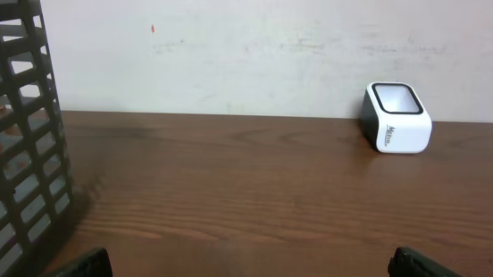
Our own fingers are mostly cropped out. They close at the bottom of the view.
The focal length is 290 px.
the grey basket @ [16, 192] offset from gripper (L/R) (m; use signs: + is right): -0.183
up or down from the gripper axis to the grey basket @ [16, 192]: down
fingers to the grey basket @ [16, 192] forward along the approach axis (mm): 123
